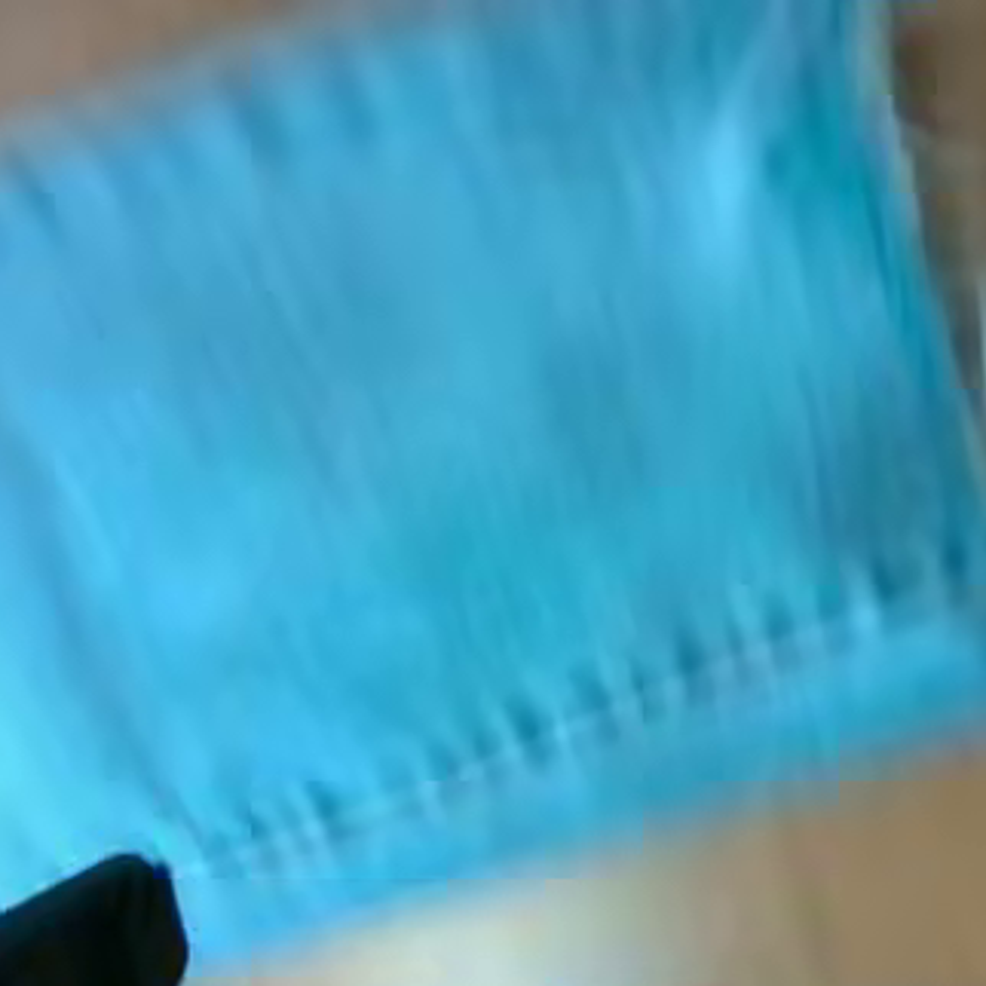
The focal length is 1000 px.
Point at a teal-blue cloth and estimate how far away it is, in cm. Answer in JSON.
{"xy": [332, 503], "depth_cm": 17.5}
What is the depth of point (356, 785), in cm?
19.2
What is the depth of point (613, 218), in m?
0.15
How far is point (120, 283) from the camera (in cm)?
17.0
